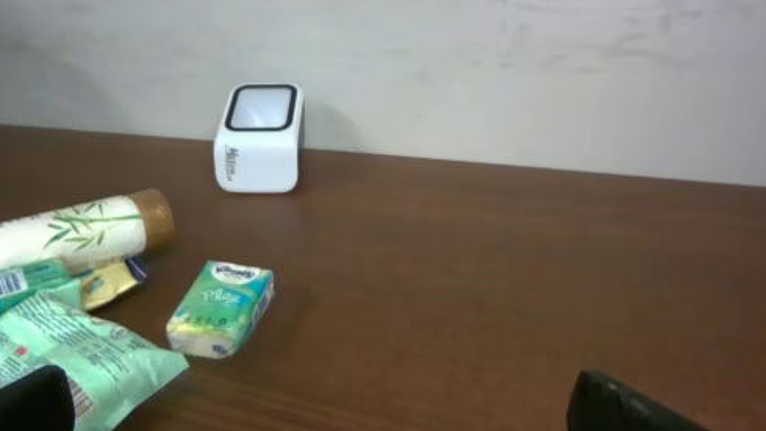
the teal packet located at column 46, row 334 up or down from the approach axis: down
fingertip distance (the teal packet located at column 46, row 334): 0.265 m
